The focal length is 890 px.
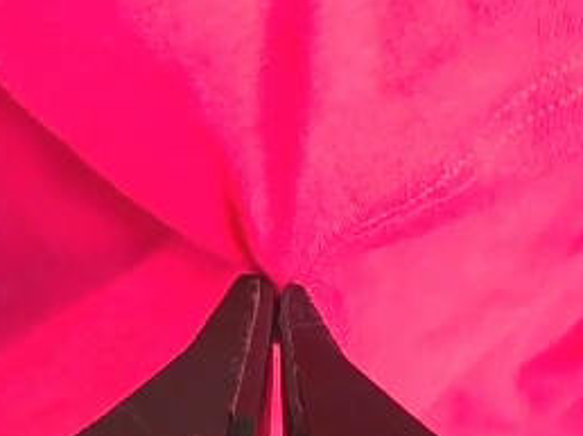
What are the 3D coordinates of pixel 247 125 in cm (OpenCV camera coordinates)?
(-0.7, -1.5, 14.3)

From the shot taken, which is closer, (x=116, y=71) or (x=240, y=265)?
(x=116, y=71)

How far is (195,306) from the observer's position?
0.553ft

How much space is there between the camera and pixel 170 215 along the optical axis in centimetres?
14.9

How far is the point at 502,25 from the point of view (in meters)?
0.154

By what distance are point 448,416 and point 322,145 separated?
11.4cm

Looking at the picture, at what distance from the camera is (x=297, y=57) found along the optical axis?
143 millimetres

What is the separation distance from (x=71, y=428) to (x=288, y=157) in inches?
2.69

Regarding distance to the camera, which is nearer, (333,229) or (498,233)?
(333,229)

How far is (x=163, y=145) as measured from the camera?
5.57 inches

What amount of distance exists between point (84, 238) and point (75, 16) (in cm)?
4.7

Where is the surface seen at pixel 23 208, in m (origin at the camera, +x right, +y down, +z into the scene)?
(-0.046, -0.002, 0.152)

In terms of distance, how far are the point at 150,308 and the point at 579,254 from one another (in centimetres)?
12.2

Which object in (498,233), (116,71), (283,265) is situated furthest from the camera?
(498,233)

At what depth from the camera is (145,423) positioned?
0.281 ft

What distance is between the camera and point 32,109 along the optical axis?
135mm

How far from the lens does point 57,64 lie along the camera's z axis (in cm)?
13.0

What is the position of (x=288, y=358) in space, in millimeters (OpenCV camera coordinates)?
(0, 17, 108)

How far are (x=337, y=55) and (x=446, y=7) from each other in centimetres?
2.1

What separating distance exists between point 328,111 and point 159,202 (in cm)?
3.2

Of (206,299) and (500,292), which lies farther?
(500,292)

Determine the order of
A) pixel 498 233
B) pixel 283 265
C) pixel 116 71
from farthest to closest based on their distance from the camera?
pixel 498 233
pixel 283 265
pixel 116 71

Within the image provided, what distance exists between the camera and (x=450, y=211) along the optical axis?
0.166 meters
